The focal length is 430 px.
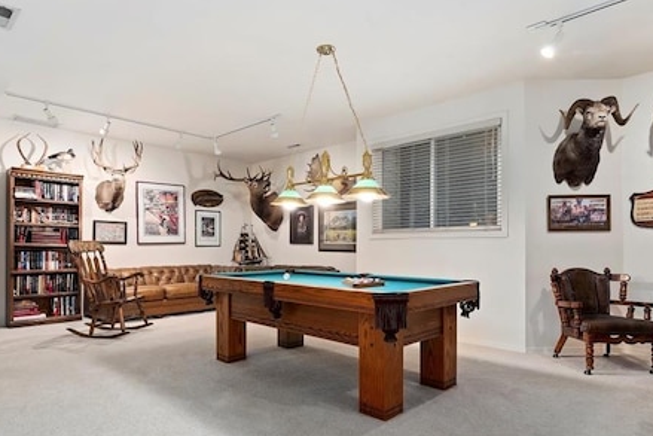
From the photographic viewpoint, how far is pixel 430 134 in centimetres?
558

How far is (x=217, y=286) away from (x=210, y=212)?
452 centimetres

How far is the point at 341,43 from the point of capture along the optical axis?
3.90m

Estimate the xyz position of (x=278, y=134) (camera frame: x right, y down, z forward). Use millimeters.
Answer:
(-772, -1316, 7000)

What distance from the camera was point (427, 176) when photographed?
5.66 metres

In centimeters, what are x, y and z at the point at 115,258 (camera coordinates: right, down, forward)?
(-350, 67, 702)

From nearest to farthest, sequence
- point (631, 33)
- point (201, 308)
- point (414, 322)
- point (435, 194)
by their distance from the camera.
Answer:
point (414, 322)
point (631, 33)
point (435, 194)
point (201, 308)

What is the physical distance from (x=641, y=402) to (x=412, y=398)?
5.38 feet

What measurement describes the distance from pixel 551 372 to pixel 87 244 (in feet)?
19.5

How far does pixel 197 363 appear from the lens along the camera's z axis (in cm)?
406

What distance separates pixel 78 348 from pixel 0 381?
1141 mm

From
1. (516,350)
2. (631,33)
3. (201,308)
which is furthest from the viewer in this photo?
(201,308)

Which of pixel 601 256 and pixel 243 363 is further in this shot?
pixel 601 256

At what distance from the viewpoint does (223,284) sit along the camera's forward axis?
4.08 metres

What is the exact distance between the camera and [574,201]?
484 centimetres

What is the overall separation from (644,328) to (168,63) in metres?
4.97

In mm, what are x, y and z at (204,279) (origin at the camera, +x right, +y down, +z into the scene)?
(-1237, 623, 4304)

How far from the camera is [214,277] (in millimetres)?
4201

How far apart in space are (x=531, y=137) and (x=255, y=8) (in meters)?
3.24

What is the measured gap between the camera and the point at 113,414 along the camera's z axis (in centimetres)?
283

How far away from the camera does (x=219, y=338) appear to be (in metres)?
4.22

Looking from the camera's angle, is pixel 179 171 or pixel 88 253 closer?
pixel 88 253

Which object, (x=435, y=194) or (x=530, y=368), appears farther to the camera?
(x=435, y=194)
